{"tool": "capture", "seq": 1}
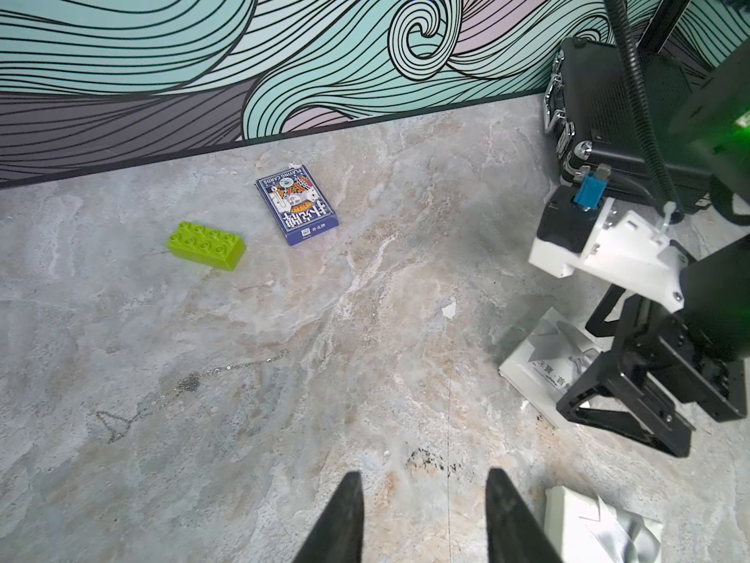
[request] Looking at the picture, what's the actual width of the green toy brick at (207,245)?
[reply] My estimate is 3.6 centimeters.
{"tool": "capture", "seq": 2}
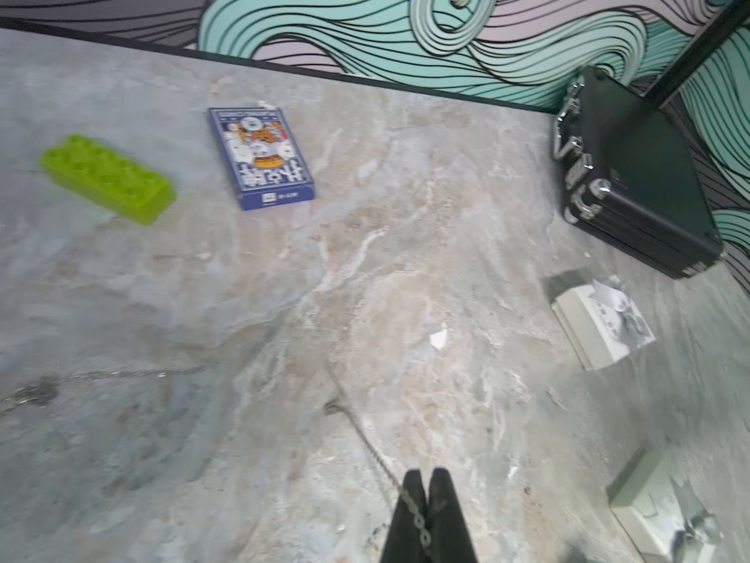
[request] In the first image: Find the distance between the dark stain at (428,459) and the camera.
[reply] It's 27.4 centimeters away.
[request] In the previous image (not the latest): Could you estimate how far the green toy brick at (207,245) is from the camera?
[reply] 33.0 centimeters from the camera.
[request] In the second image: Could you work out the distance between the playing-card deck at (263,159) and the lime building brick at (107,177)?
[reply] About 10.0 centimeters apart.
